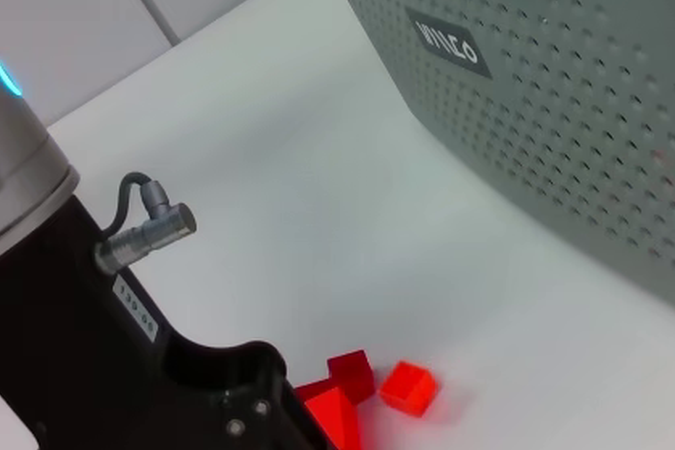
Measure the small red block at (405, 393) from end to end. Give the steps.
Actual size ≈ 1.8 cm
Edges: (396, 408), (423, 368)
Size in pixels = √((423 - 396)² + (408 - 368)²) = 48 px
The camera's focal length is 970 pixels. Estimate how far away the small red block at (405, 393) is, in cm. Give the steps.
Distance from the camera = focal length × actual size / size in pixels = 970 × 1.8 / 48 = 36.4 cm
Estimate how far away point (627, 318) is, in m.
0.360
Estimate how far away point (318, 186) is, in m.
0.523
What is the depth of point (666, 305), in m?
0.355
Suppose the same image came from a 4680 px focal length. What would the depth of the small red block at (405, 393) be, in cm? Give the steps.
Distance from the camera = focal length × actual size / size in pixels = 4680 × 1.8 / 48 = 175.5 cm
